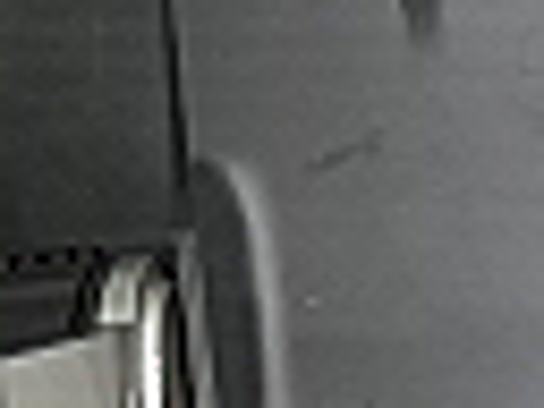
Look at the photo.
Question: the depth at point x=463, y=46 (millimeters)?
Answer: 402 millimeters

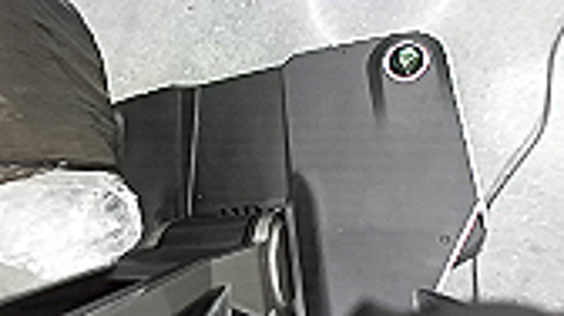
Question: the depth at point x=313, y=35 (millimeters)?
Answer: 742 millimeters

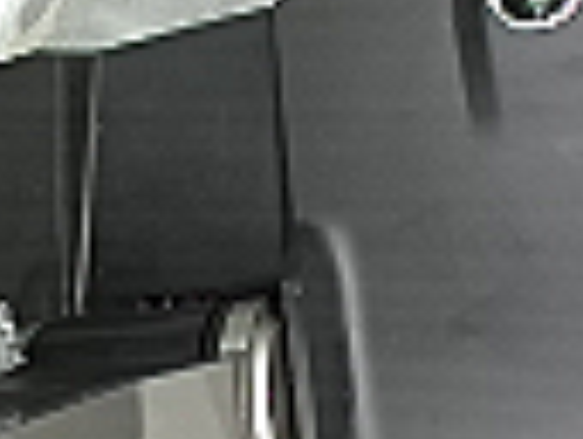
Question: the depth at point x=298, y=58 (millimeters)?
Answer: 445 millimeters

